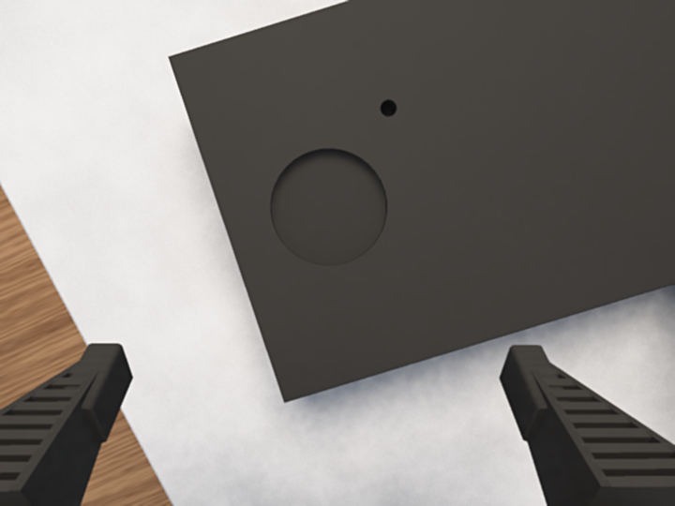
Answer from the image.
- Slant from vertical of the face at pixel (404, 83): 90 degrees
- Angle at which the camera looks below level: 83 degrees
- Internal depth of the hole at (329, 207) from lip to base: 0.4 centimeters
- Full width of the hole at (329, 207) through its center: 4.1 centimeters
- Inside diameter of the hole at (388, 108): 0.6 centimeters
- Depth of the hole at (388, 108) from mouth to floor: 0.8 centimeters
